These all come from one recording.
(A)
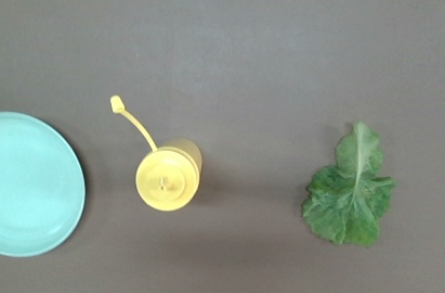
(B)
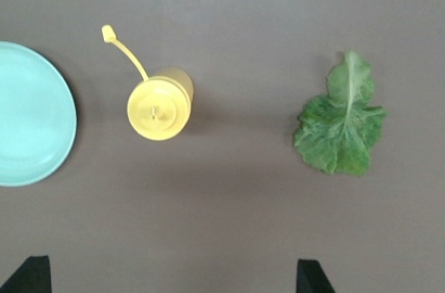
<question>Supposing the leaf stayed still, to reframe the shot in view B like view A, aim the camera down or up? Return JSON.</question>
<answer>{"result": "up"}</answer>
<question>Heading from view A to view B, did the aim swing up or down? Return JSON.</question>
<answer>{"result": "down"}</answer>
